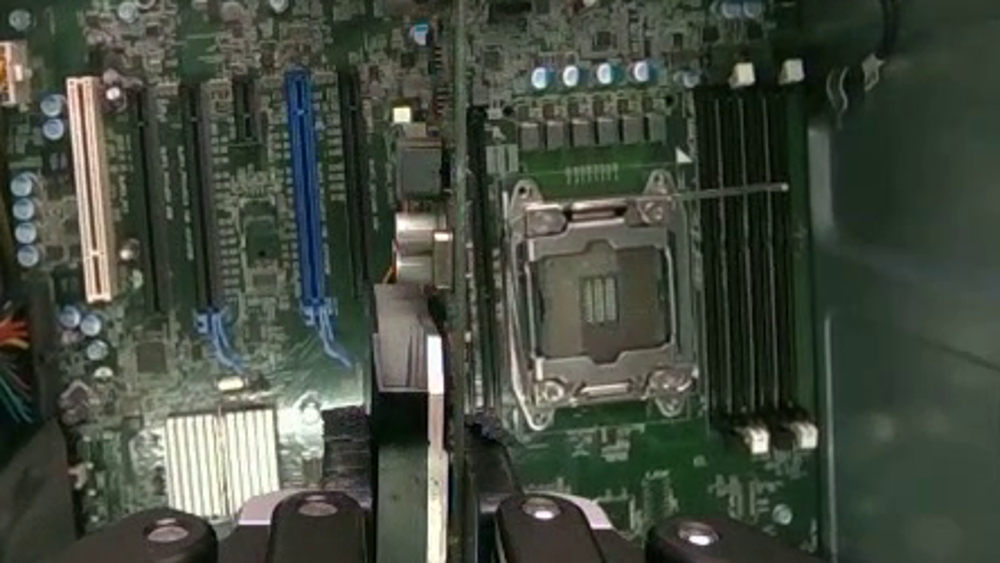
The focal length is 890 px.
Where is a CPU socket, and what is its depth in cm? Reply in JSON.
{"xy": [595, 266], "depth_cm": 35.9}
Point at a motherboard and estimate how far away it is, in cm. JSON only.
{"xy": [246, 152], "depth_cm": 35.0}
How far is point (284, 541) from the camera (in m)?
0.10
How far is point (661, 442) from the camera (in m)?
0.37
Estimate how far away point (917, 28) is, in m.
0.29
